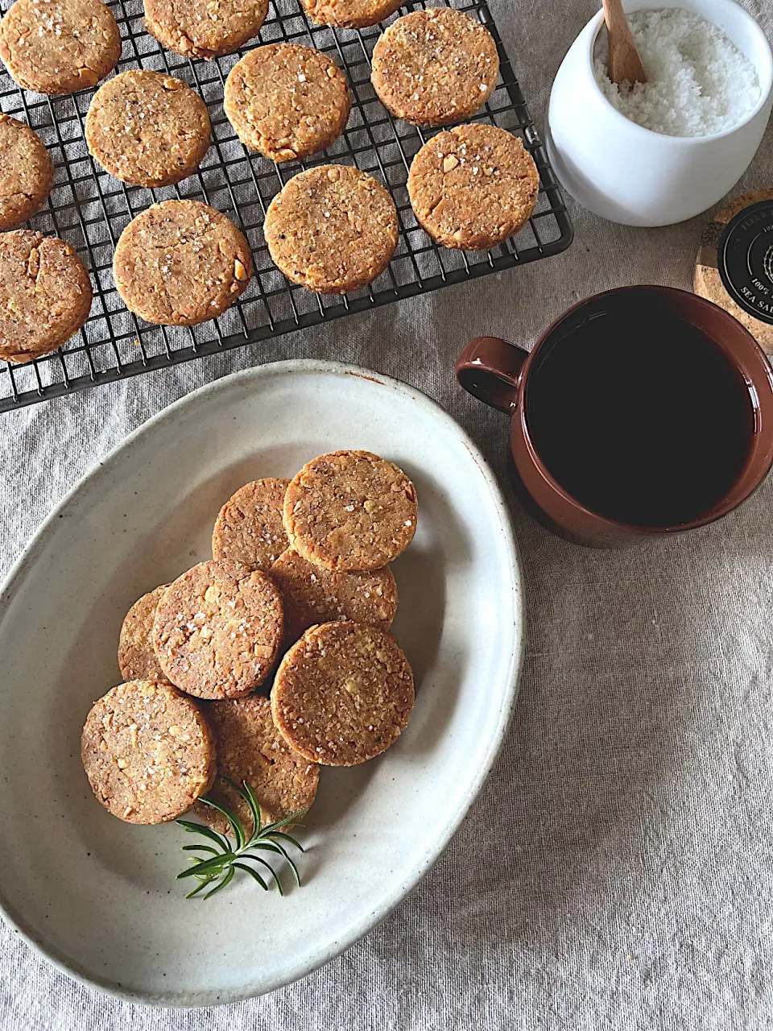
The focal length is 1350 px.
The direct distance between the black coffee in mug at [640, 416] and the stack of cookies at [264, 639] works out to 0.16 m.
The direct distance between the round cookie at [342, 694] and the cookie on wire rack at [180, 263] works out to 0.18 m.
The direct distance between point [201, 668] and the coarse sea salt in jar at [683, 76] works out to 0.29 m.
